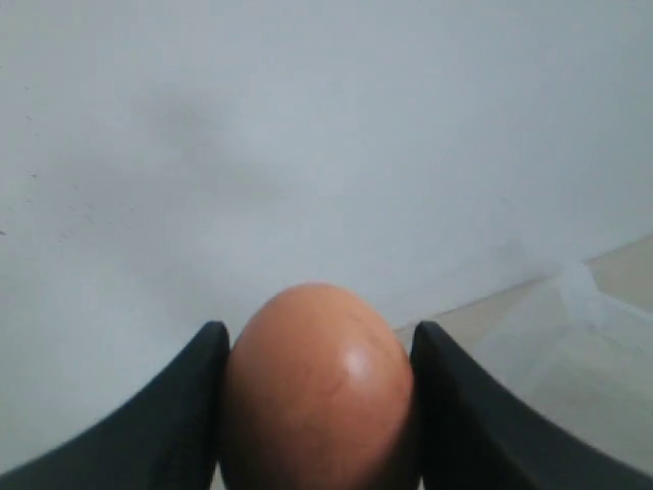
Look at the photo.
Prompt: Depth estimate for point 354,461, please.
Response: It's 0.088 m away.

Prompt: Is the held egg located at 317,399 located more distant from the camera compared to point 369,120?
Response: No

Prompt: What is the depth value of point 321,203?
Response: The depth is 0.495 m.

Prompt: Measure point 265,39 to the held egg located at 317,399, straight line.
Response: It comes to 0.374 m.

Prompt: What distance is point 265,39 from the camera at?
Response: Point 265,39 sits about 0.413 m away.

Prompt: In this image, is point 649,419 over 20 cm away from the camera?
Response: Yes

